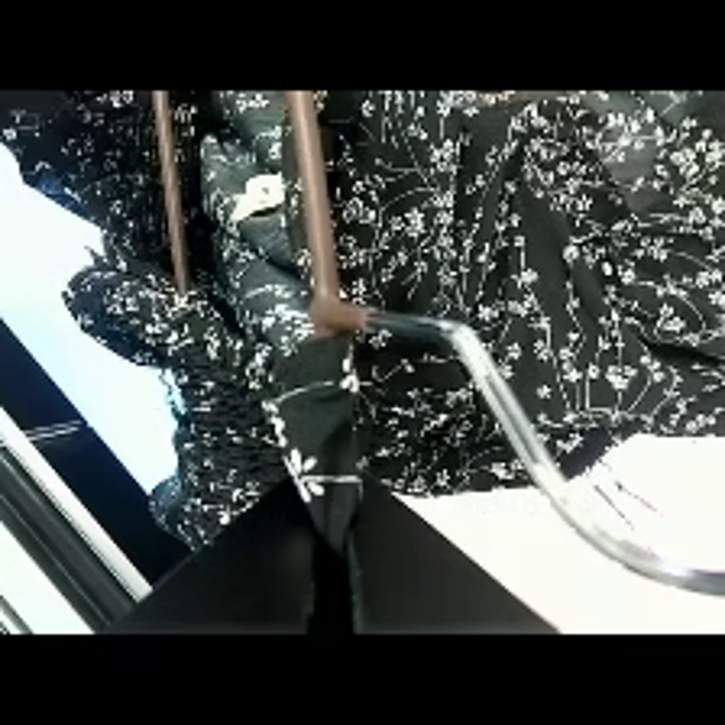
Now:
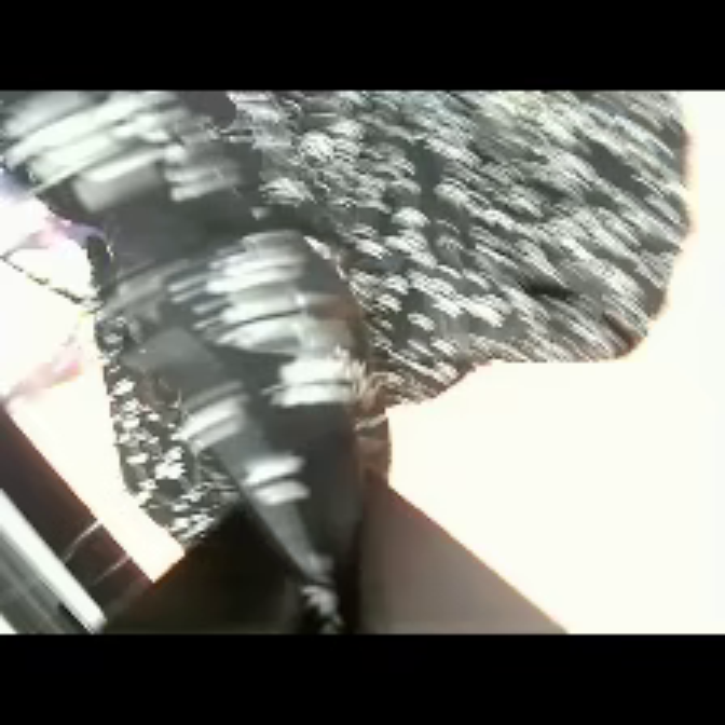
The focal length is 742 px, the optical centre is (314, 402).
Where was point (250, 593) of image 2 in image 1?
on the gripper
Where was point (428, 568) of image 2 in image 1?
on the gripper
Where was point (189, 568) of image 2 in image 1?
on the gripper
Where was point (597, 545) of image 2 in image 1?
out of view
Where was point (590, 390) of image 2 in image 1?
out of view
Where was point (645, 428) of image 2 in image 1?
out of view
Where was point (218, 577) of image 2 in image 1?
on the gripper
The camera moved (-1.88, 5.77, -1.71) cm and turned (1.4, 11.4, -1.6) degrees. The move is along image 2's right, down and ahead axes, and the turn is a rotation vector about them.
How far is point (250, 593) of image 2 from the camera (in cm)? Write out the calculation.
Same point in image 1: it moves with the camera, so can't triangulate
Depth by eye ~ 10.2 cm
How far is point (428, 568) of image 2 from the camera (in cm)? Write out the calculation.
Same point in image 1: it moves with the camera, so can't triangulate
Depth by eye ~ 10.9 cm
